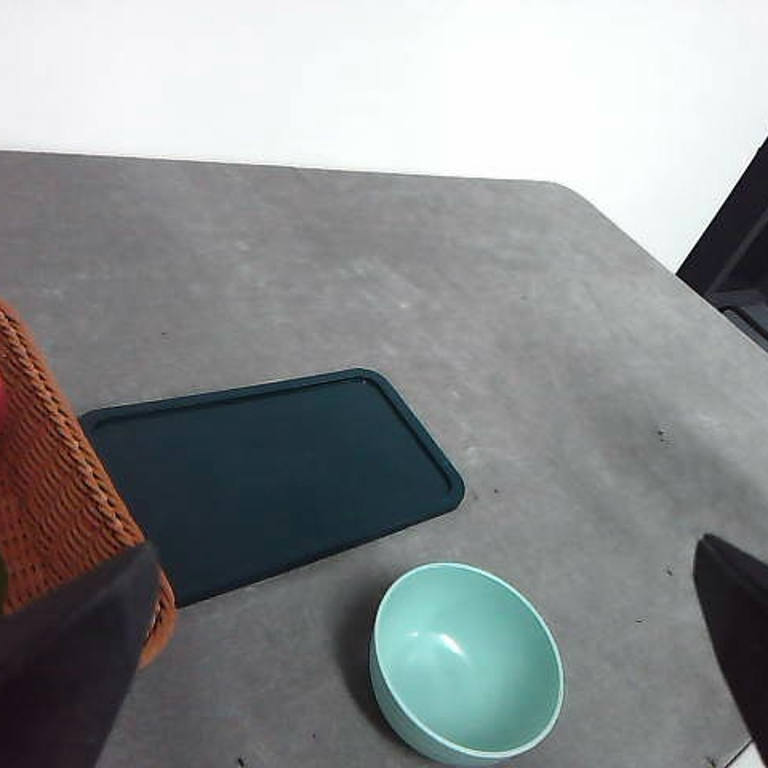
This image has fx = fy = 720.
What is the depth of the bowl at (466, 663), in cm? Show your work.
Real span ≈ 12.0 cm
Edges: (368, 664), (560, 664)
Span in pixels = 560 - 368 = 192 px
Depth = focal length · real span / span in pixels = 720 · 12.0 / 192 = 45.0 cm
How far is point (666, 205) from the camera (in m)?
1.501
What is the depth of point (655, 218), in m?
1.509
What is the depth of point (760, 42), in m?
1.268
